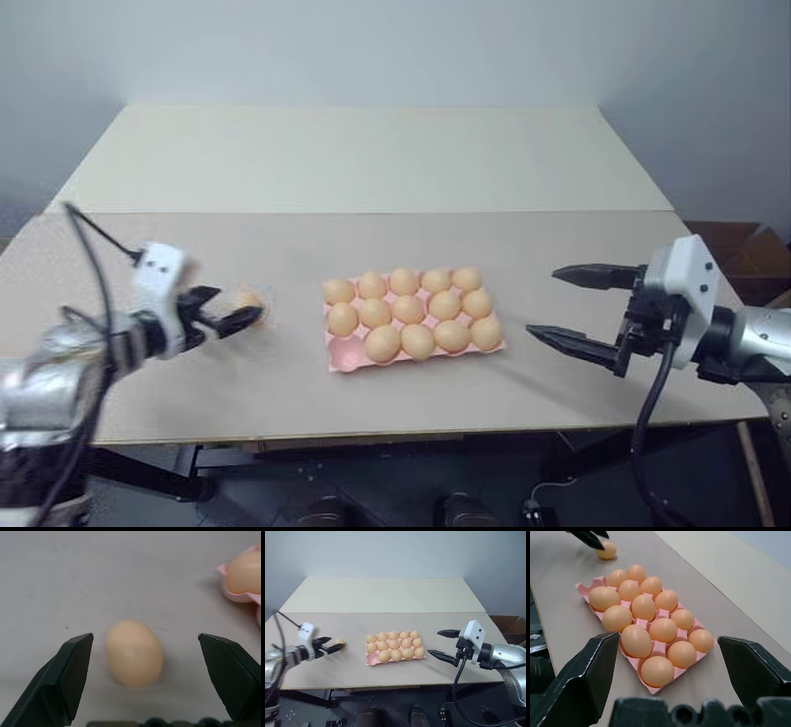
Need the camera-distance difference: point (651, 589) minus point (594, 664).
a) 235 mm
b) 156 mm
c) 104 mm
a)
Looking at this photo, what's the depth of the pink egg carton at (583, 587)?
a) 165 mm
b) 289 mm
b)
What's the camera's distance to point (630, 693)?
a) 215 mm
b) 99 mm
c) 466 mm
a)
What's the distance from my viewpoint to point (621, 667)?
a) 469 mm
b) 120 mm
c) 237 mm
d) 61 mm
c)
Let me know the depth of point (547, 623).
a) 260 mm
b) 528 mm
a)
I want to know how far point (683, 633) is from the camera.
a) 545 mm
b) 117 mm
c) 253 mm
c)
